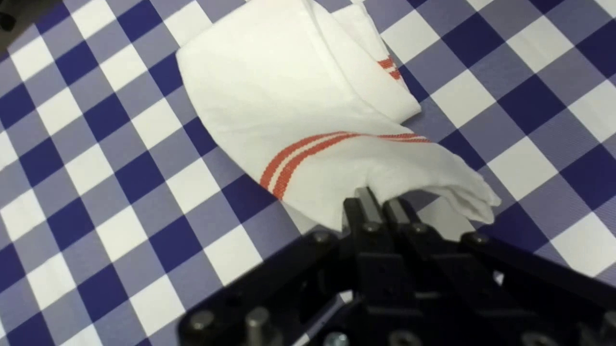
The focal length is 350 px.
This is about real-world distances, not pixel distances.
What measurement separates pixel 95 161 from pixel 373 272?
0.381 metres

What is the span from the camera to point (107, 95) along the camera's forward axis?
0.394 m

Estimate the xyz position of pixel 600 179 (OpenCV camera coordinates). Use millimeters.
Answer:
(253, 5, 305)

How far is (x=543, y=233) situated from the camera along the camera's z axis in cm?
30.5

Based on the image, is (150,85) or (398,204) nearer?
(398,204)

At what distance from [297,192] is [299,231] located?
150mm

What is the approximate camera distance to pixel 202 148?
36.7 centimetres

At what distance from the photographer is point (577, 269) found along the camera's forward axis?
0.296 meters

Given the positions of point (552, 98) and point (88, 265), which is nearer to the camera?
point (552, 98)

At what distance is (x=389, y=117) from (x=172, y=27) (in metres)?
0.261

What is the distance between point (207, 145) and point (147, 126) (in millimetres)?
74

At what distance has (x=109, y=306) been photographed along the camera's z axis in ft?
1.153

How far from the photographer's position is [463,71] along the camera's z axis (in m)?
0.338

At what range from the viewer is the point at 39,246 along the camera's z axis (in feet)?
1.231

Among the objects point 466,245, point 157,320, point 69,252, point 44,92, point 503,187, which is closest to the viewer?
point 466,245

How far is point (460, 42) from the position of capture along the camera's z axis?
34.3 cm

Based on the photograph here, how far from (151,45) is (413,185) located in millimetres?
352

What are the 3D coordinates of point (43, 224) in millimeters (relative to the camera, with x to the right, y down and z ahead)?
(-284, 55, 379)

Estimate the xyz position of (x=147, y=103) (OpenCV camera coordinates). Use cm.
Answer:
(-17.5, -7.7, 38.5)

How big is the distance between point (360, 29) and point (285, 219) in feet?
0.667

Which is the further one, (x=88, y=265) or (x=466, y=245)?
(x=88, y=265)

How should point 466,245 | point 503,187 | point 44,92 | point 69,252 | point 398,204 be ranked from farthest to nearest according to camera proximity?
point 44,92 → point 69,252 → point 503,187 → point 398,204 → point 466,245

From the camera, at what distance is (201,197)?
14.08 inches
